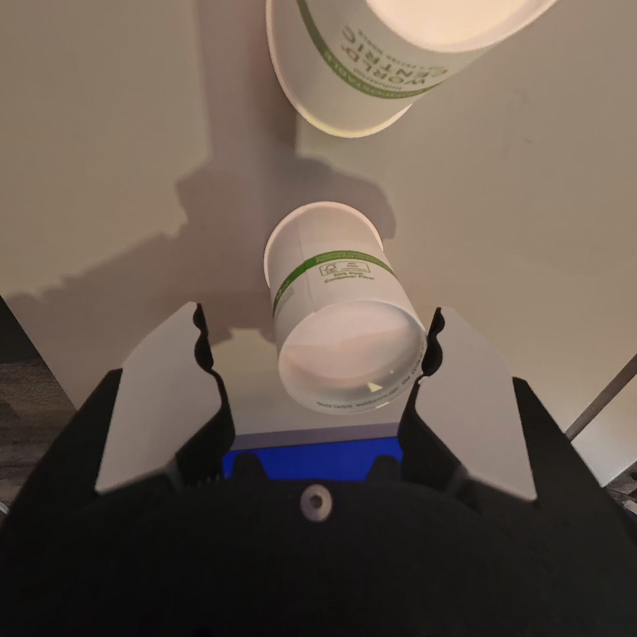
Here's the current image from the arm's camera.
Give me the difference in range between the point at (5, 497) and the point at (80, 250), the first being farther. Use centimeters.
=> 141.6
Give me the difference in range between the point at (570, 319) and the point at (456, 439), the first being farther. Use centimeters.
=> 18.9
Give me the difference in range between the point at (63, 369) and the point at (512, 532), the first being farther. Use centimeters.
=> 18.4
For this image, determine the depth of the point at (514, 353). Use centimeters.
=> 27.2
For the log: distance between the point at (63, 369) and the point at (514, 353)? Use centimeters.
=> 42.4
